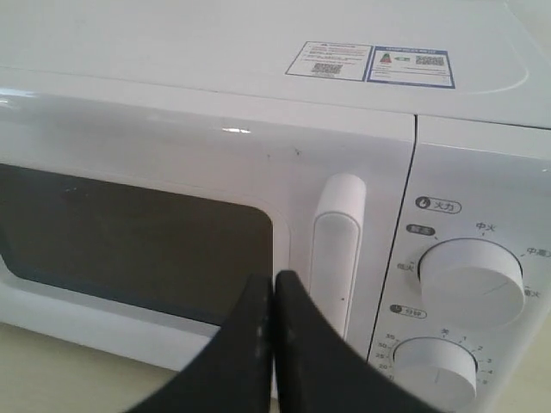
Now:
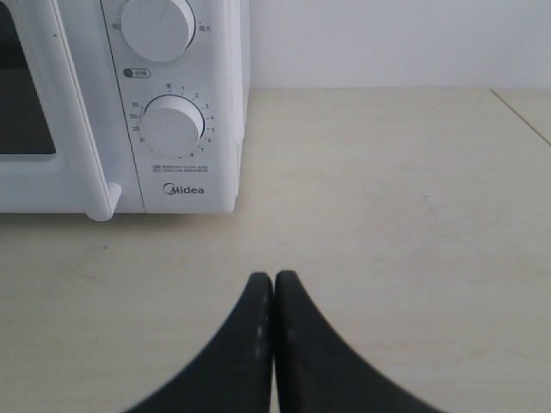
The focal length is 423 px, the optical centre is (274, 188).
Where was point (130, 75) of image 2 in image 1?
[398, 311]
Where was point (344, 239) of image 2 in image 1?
out of view
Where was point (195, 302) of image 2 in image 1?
out of view
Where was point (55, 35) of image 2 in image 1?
[343, 299]
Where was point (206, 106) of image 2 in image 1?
[488, 360]
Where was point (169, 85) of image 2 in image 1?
[445, 331]
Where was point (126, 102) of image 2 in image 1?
[379, 332]
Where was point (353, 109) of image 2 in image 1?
out of view
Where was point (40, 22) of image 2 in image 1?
[330, 284]
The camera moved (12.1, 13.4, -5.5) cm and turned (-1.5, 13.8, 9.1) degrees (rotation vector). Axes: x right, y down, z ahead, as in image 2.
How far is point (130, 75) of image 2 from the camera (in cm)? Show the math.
Match in image 1: (398, 311)
Lens distortion: small
Without the rotation = (398, 311) rotated by (1.5, -13.8, -9.1) degrees = (309, 282)
Disparity in y = 282 - 75 = 207 px
Pixels from centre = 282 - 188 = 94 px
Depth = (focal length * move down - pixels from centre * move ahead) / disparity = (423 * 13.4 - 94 * (-5.5)) / 207 = (5668.2 - (-517)) / 207 = 6185.2 / 207 = 29.9 cm
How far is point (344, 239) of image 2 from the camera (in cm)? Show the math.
Match in image 1: out of view, so can't triangulate
Depth by eye ~ 37.7 cm
